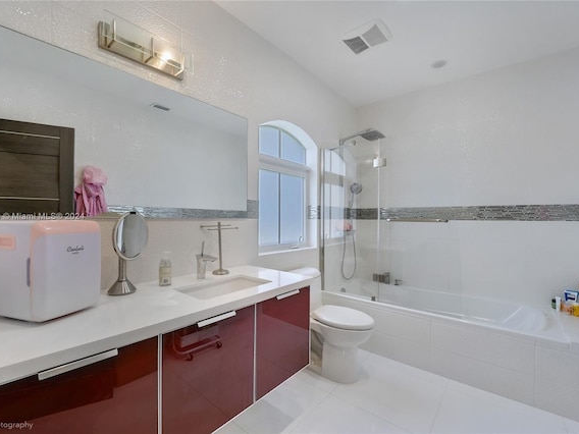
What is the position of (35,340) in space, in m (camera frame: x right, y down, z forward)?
(-0.72, 0.35, 0.70)

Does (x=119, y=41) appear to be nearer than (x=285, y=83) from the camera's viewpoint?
Yes

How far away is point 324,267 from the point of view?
9.16ft

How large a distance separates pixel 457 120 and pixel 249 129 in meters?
2.25

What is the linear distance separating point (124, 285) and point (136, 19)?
1428 millimetres

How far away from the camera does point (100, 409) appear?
735 millimetres

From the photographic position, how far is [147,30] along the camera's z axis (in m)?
1.42

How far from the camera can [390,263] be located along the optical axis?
284 centimetres

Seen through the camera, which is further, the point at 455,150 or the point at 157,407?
the point at 455,150

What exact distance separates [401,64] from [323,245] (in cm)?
192

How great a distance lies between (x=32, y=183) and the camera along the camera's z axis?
1047 millimetres

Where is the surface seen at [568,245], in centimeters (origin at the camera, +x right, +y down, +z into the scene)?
(236, 24, 227)

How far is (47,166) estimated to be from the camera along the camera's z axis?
1.09m

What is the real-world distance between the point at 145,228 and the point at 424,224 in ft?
8.54

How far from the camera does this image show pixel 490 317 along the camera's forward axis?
235 cm

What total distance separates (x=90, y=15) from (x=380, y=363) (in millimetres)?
2956

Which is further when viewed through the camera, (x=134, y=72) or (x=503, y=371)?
(x=503, y=371)

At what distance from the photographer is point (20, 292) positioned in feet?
2.61

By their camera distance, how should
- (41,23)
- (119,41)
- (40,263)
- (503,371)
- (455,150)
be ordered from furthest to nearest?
(455,150)
(503,371)
(119,41)
(41,23)
(40,263)

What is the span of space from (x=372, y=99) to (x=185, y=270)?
2.97 metres

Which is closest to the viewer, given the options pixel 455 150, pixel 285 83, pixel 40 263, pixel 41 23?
pixel 40 263

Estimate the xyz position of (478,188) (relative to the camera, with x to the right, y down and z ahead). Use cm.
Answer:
(190, -28, 265)

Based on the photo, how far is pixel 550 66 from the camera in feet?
7.69
